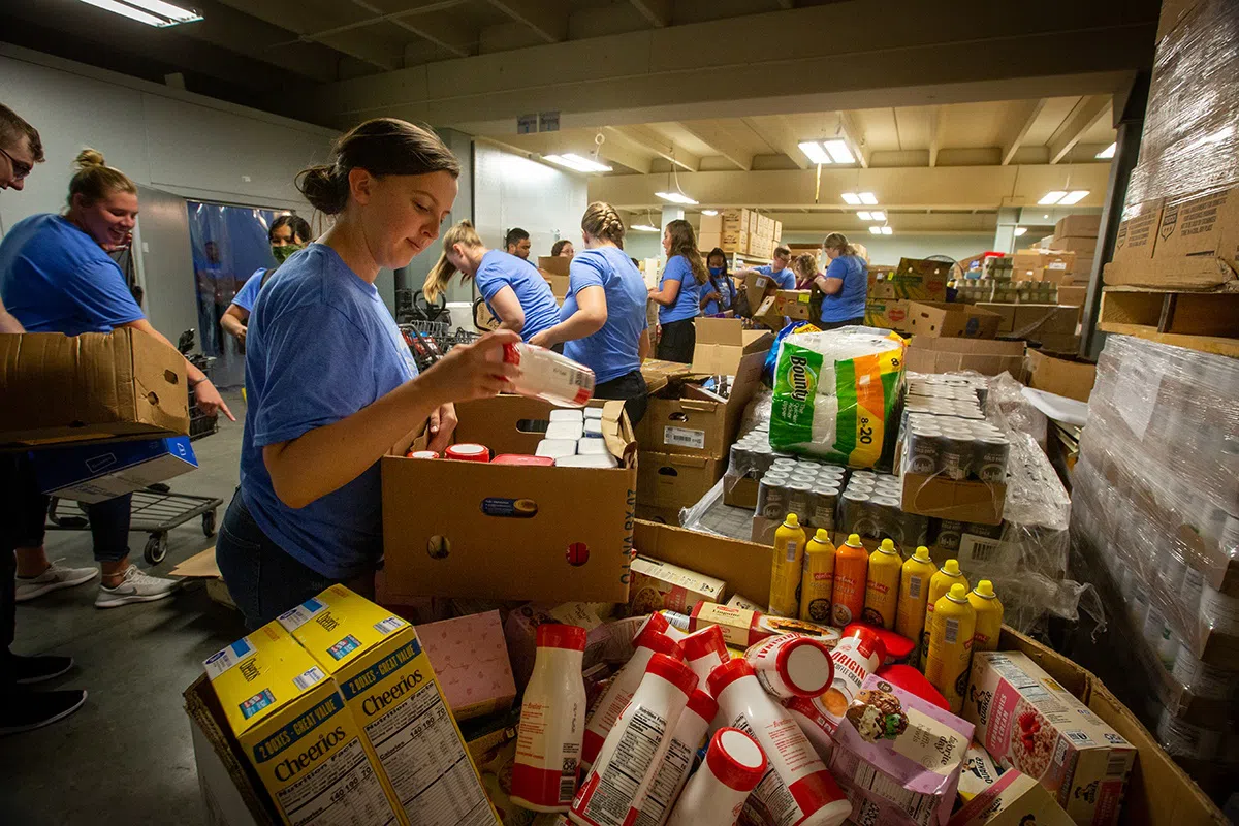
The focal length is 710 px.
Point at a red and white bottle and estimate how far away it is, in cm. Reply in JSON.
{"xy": [550, 722], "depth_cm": 92.3}
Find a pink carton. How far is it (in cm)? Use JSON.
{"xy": [470, 663], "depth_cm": 105.3}
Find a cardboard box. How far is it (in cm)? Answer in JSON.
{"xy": [510, 514], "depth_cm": 108.1}
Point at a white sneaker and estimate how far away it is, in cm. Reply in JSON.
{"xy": [135, 590], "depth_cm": 231.7}
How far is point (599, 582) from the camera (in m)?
1.11
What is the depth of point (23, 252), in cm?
186.2
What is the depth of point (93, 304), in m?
1.95
